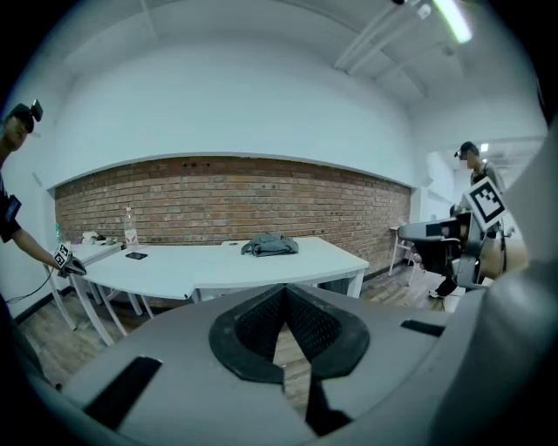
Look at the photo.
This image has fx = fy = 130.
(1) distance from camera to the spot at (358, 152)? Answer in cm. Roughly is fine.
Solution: The spot at (358, 152) sits about 116 cm away.
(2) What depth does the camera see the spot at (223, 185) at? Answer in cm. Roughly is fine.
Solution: The spot at (223, 185) sits about 97 cm away.
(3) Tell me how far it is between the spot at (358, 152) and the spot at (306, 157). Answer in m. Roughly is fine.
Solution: approx 0.65 m
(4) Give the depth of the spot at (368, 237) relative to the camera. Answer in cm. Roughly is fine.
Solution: Estimated at 149 cm.
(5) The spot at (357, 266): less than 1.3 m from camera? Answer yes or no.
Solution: Yes.
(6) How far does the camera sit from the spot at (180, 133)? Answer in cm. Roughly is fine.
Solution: 70 cm or so.
